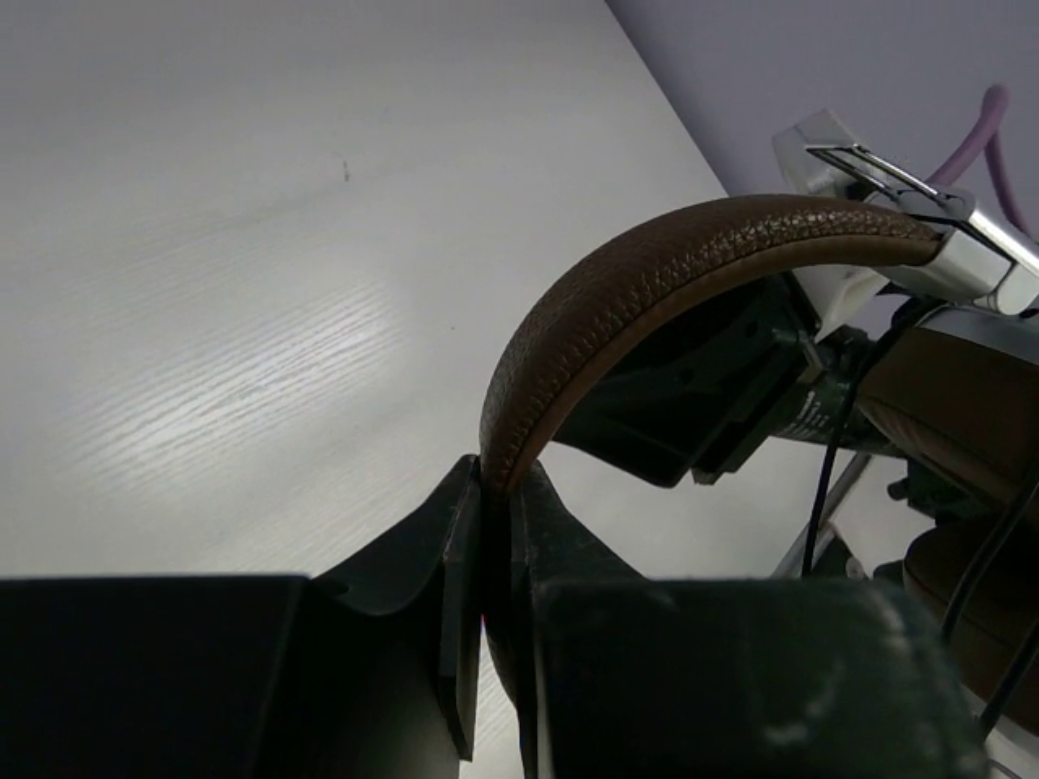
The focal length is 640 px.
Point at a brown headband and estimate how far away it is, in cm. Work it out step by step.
Location: (694, 252)
Edges: (483, 411), (854, 203)
Apparent span = sqrt((854 - 483)^2 + (411 - 203)^2) = 425 px
True span ≈ 8.0 cm
Depth = focal length * true span / apparent span = 640 * 8.0 / 425 = 12.0 cm
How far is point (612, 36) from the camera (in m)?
0.740
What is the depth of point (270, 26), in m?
0.501
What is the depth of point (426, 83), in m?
0.567
